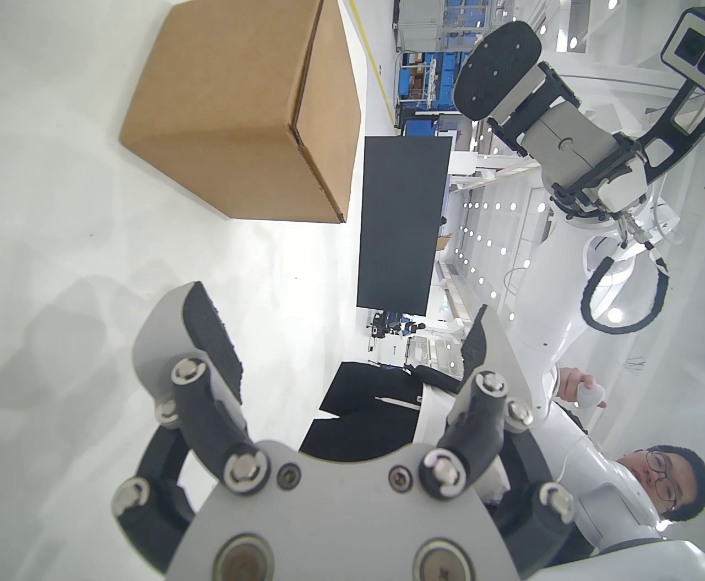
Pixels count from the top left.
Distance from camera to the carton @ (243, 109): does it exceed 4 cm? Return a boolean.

true

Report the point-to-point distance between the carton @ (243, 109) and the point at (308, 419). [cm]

40.3

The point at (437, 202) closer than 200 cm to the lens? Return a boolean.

true

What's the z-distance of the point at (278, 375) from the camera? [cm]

28.3

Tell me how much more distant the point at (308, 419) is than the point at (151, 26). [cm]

29.2

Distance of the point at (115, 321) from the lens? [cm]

11.4

